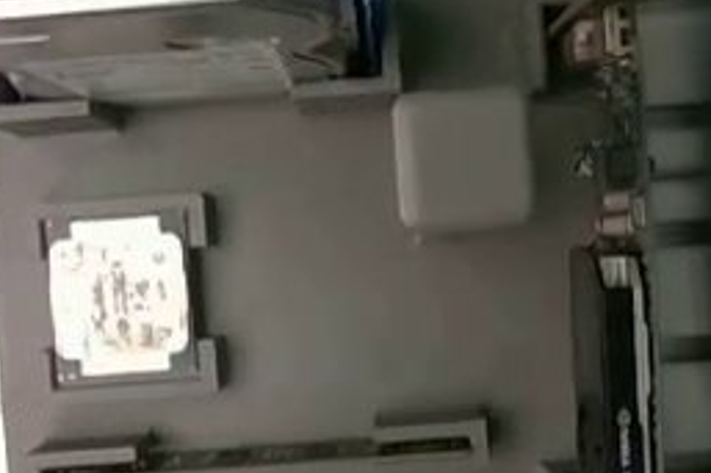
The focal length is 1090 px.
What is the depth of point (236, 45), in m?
0.260
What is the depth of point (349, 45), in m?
0.291
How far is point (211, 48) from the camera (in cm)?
26.2
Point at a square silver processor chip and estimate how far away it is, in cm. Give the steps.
Pixel: (117, 269)
Edge pixels: (113, 220), (125, 374)
Size in the image = √((125 − 113)² + (374 − 220)²) = 154 px
Real size ≈ 4.9 cm
Depth = focal length × real size / size in the image = 1090 × 4.9 / 154 = 34.7 cm
